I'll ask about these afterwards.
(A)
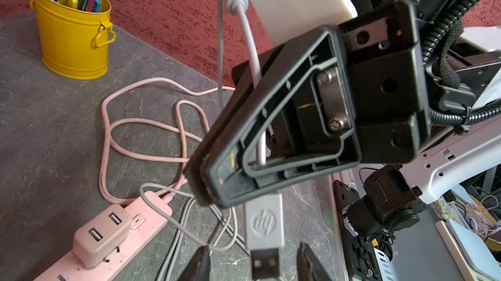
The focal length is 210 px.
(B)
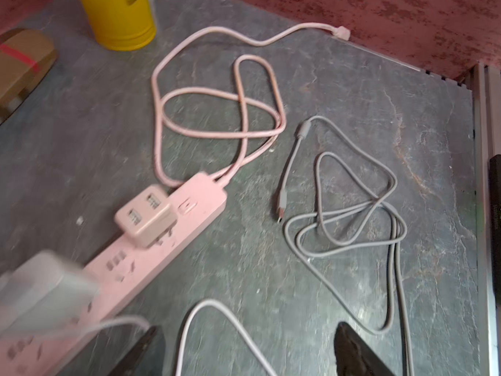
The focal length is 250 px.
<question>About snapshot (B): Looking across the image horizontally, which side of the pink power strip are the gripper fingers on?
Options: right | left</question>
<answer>right</answer>
